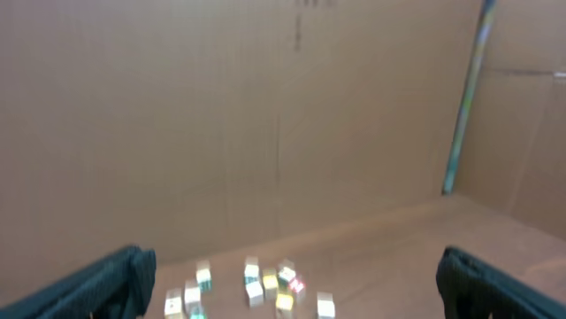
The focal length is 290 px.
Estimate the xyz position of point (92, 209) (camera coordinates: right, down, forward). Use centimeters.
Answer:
(-42.9, 11.0, 63.8)

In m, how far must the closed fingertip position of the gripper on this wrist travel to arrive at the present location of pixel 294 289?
0.567

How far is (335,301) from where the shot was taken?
61.3cm

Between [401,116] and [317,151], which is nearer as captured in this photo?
[317,151]

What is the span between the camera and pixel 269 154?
760 mm

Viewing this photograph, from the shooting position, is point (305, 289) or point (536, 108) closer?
point (305, 289)

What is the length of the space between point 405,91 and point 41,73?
2.934ft

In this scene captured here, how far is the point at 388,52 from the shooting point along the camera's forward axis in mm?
807

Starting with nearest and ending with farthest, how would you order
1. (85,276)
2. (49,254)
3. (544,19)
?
1. (85,276)
2. (49,254)
3. (544,19)

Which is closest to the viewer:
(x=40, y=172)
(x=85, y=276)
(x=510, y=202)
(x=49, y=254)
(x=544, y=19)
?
(x=85, y=276)

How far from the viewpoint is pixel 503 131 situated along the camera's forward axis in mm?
923

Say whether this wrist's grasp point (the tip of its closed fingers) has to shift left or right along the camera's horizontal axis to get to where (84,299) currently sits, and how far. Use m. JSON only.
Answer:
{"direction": "left", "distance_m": 0.045}

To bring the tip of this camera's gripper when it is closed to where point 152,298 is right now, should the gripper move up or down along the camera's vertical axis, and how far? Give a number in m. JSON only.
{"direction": "down", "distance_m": 0.266}

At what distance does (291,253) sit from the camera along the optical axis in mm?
766

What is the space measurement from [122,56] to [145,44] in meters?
0.050

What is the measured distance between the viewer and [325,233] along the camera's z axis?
85.7 cm

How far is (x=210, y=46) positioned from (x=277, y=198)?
16.62 inches

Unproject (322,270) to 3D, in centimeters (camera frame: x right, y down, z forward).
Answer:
(9.4, 27.1, 70.6)

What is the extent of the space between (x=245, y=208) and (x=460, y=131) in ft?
2.676

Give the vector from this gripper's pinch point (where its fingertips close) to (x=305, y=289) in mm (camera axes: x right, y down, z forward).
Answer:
(47, 244, 522)

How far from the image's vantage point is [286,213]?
83.5 centimetres

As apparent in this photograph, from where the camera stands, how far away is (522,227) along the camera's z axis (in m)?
0.884

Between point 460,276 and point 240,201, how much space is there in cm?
71.3

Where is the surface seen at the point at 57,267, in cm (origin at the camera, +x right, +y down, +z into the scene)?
(-51.4, 24.3, 64.6)

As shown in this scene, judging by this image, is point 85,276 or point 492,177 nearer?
point 85,276

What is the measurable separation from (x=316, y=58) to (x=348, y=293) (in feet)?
1.848

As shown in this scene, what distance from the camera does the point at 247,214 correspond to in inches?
31.03
